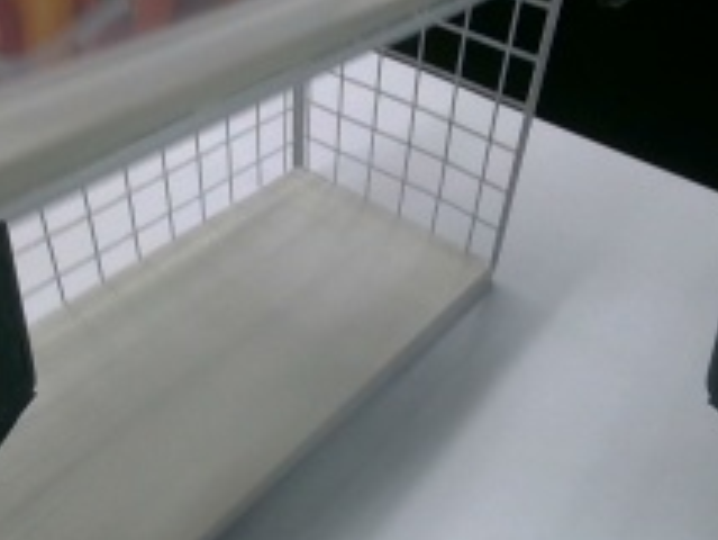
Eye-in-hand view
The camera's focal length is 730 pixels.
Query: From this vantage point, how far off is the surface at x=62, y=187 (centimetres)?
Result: 16.3
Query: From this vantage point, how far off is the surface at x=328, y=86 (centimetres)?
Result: 61.8
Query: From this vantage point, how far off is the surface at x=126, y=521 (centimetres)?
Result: 28.9
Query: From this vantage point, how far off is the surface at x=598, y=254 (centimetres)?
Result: 47.2
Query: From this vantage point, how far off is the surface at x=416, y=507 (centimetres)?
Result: 32.2
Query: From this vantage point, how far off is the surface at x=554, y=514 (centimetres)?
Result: 32.6
